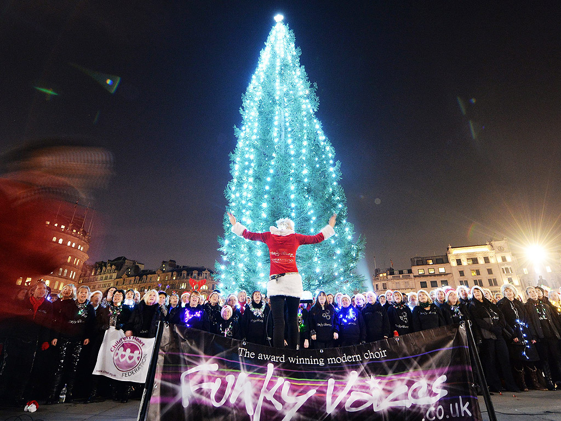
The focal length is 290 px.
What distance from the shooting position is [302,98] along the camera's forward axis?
13.9 metres

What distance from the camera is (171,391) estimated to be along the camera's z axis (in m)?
2.70

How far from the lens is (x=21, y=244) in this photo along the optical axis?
556 centimetres

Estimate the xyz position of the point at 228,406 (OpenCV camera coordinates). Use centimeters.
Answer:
(-50, 189, 277)

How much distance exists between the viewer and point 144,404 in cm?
253

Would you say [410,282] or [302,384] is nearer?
[302,384]

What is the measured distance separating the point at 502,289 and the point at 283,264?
21.4 ft

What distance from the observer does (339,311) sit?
751cm

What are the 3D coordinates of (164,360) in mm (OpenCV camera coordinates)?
(-1133, 1458, 2789)

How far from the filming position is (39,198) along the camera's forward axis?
5559mm

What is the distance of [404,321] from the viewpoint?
23.5ft

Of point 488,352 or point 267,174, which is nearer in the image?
point 488,352

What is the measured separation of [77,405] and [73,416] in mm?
1122

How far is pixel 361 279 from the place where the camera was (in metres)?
12.5

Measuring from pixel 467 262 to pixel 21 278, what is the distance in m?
74.2

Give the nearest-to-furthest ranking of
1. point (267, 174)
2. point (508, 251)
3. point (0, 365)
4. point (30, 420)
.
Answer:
point (30, 420) < point (0, 365) < point (267, 174) < point (508, 251)

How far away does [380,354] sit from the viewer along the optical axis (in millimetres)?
3152

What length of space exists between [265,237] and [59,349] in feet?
15.5

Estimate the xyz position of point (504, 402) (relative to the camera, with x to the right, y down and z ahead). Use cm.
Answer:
(379, 325, 485)

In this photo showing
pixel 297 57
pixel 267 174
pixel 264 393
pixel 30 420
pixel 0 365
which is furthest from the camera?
pixel 297 57

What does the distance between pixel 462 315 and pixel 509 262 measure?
71.3 meters

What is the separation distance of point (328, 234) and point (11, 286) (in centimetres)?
622

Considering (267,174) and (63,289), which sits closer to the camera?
(63,289)
